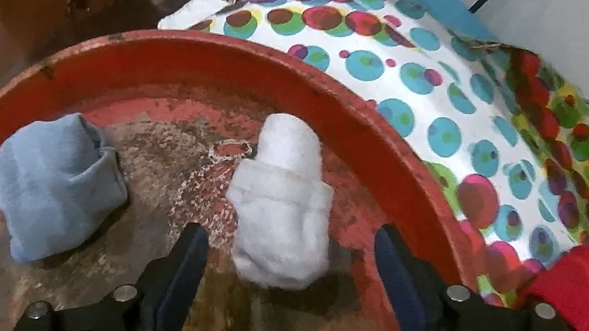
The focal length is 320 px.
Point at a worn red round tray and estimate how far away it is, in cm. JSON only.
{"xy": [344, 100], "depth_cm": 15.4}
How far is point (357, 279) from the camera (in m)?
0.146
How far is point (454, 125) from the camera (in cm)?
18.0
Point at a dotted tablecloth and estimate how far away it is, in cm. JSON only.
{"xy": [449, 84], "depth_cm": 19.0}
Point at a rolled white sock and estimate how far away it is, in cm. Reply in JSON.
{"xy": [282, 205], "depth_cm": 12.2}
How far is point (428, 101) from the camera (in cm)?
18.1
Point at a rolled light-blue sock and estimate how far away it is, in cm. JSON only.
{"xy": [54, 189], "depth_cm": 11.6}
